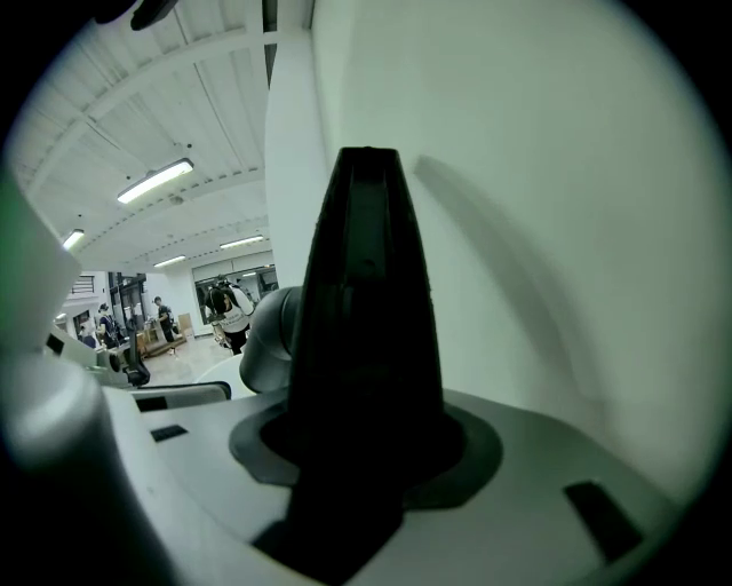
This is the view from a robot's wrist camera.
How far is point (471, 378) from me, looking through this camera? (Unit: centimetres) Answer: Approx. 9.8 cm
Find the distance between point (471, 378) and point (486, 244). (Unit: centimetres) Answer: Approx. 8.5 cm
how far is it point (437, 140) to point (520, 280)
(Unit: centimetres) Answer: Approx. 9.5 cm
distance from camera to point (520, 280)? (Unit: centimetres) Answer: Approx. 6.1 cm
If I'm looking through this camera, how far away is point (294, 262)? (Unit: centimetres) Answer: Approx. 43.3 cm
